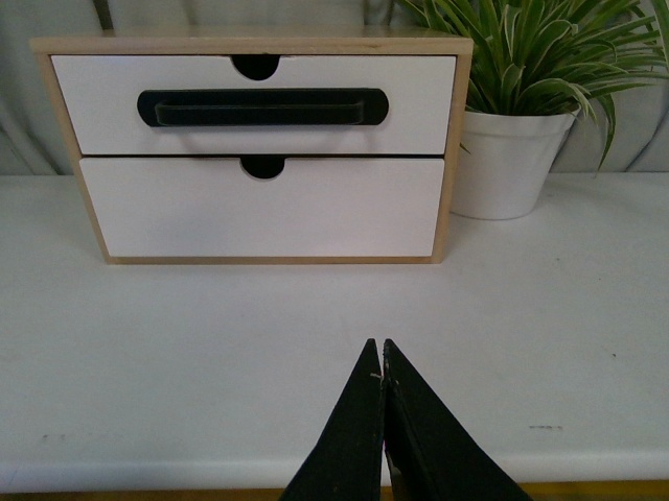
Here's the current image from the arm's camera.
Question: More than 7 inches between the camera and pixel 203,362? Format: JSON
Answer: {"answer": true}

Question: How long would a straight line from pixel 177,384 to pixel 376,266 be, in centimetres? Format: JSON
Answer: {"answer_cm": 22.3}

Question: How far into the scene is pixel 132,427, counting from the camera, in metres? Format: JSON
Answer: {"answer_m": 0.267}

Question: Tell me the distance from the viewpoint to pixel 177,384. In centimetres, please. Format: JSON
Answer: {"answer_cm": 29.9}

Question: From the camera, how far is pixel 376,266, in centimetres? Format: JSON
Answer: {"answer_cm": 43.4}

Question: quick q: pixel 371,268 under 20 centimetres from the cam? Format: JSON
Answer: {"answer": false}

